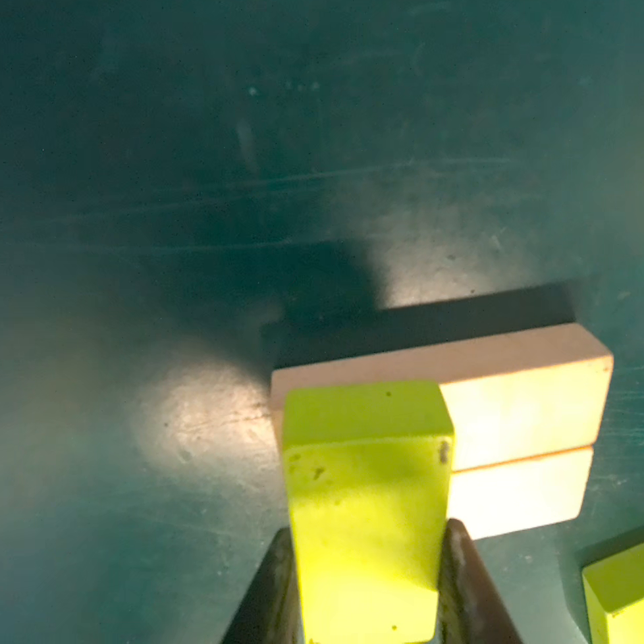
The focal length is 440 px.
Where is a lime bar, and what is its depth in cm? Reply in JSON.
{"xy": [369, 439], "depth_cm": 7.3}
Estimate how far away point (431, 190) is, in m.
0.09
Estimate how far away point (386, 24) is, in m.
0.08
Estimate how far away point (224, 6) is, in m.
0.07
